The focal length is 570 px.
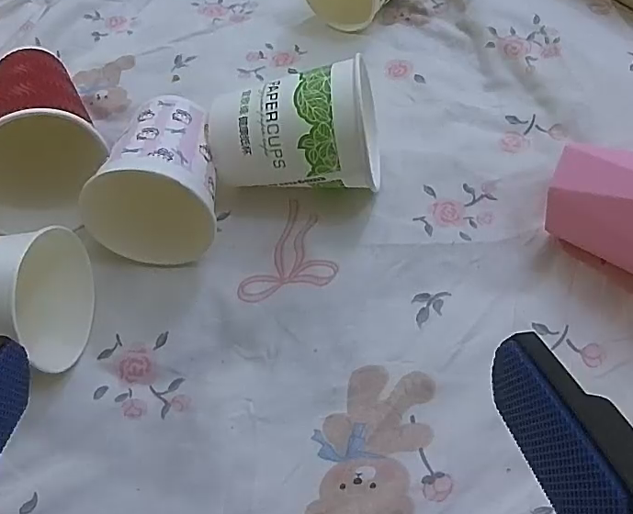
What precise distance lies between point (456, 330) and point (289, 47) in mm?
245

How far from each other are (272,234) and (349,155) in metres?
0.064

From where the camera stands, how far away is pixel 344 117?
26.4 centimetres

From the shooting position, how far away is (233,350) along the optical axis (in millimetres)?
272

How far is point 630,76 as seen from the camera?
0.327 meters

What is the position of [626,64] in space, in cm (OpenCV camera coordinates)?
(21.7, -12.3, 33.2)

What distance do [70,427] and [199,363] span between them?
0.073 metres

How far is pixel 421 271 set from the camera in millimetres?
285

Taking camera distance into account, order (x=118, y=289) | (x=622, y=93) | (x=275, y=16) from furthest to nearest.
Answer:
(x=275, y=16), (x=622, y=93), (x=118, y=289)

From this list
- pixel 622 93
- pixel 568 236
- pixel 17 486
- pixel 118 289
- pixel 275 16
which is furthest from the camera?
pixel 275 16

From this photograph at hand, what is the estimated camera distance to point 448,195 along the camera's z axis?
309 millimetres

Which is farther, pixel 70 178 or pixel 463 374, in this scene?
pixel 70 178

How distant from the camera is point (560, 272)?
27.6cm

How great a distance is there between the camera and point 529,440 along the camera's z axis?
0.099 metres

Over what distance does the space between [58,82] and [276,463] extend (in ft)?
0.831

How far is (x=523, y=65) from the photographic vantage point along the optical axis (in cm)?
34.9

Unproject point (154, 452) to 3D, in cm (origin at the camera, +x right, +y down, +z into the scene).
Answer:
(-7.2, 9.3, 24.4)

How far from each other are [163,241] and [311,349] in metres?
0.094

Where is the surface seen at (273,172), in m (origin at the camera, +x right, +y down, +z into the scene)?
(-0.022, -0.043, 0.286)

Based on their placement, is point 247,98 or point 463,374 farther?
point 247,98

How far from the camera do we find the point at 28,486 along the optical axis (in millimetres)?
230

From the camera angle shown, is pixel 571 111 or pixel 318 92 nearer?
pixel 318 92

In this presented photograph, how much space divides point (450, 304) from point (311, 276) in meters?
0.071
